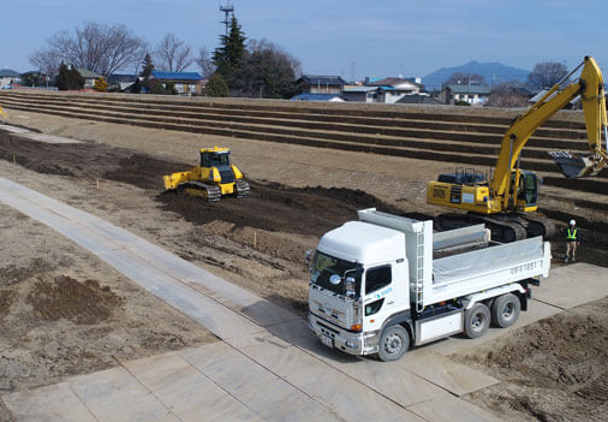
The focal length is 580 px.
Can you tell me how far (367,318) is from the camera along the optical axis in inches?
451

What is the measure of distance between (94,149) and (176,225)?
25.7 metres

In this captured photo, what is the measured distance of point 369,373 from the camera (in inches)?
465

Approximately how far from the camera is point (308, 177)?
114 ft

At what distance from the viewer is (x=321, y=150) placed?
3967cm

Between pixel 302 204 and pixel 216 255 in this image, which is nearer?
pixel 216 255

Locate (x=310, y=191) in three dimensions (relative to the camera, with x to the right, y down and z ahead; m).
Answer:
(0.33, -0.99, 30.01)

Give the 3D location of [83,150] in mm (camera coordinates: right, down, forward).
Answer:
(-17074, -4654, 44485)

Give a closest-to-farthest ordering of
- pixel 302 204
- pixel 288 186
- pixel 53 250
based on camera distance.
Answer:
1. pixel 53 250
2. pixel 302 204
3. pixel 288 186

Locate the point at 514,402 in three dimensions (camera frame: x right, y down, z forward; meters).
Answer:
(3.86, 3.51, 10.99)

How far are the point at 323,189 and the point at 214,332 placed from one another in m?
17.4

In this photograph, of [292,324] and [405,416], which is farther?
[292,324]

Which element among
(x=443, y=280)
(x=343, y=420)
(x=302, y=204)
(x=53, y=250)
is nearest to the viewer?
(x=343, y=420)

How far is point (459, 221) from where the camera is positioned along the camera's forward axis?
21820mm

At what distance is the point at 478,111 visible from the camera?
39.3m

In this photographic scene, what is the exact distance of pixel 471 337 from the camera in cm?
1344

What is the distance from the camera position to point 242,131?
4803cm

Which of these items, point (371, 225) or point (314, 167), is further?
point (314, 167)

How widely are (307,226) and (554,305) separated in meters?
10.0

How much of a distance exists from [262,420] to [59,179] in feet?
88.6

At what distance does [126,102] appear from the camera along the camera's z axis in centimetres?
6906

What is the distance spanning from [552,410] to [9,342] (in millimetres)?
11223

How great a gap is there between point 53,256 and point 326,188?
1667 centimetres
